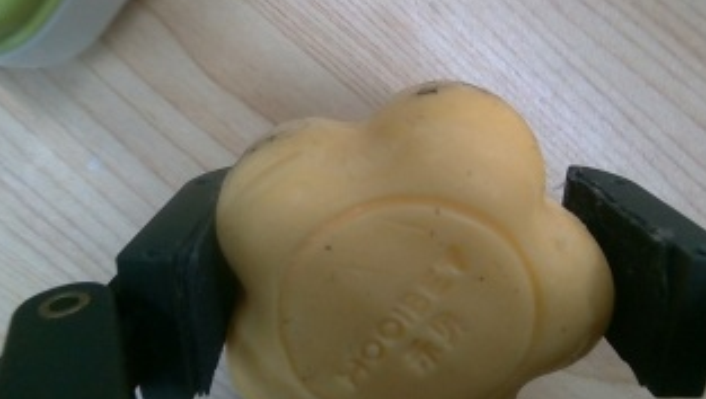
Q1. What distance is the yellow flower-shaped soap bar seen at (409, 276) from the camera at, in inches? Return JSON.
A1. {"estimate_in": 2.4}

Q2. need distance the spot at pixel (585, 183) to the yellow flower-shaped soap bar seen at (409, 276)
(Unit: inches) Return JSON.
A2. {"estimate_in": 1.7}

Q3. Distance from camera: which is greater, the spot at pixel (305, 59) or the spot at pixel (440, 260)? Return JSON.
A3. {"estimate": "spot at pixel (305, 59)"}

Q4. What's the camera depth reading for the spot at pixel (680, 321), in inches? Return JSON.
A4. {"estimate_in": 2.6}

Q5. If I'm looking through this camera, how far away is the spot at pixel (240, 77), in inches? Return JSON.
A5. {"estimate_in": 4.7}

